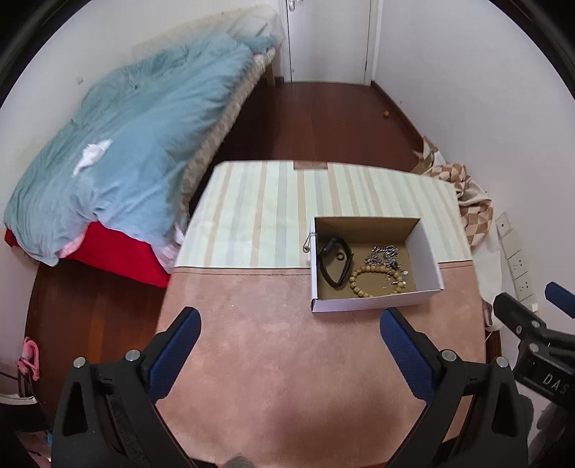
Find a light blue duvet and give the pixel. 126,151
How far is the spot at 306,145 from me, looking through this camera in centimetres? Say it as you would aloud. one hundred twenty-four centimetres
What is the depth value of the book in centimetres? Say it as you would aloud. not found
Of the spot at 122,271 and the striped cloth seen at 270,209, which sits deeper in the scene? the spot at 122,271
